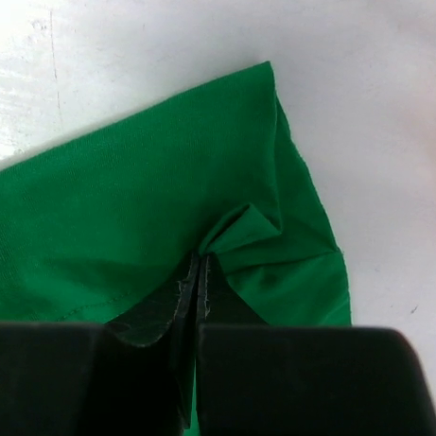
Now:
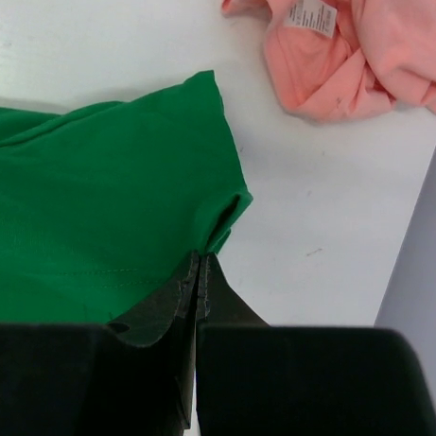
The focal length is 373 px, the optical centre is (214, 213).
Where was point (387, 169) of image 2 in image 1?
out of view
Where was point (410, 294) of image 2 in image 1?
out of view
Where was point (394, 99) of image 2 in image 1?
out of view
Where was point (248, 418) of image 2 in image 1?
on the gripper
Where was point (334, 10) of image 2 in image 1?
out of view
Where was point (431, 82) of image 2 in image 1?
out of view
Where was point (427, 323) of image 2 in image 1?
out of view
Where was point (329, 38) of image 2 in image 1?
out of view
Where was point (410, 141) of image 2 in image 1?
out of view
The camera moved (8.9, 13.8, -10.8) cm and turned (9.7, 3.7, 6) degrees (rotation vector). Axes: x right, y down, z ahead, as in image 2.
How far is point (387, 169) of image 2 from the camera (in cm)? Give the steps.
Match in image 1: out of view, so can't triangulate
Depth: about 38.9 cm
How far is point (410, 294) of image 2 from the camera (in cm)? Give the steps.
Match in image 1: out of view, so can't triangulate
Depth: about 45.6 cm
